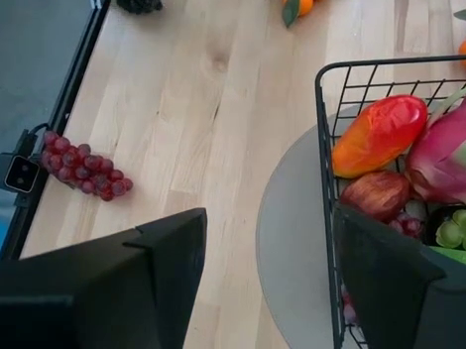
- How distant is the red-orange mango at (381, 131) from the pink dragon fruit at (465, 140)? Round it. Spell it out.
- Seven centimetres
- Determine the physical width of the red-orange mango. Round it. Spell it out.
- Six centimetres
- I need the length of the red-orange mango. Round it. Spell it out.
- Eleven centimetres
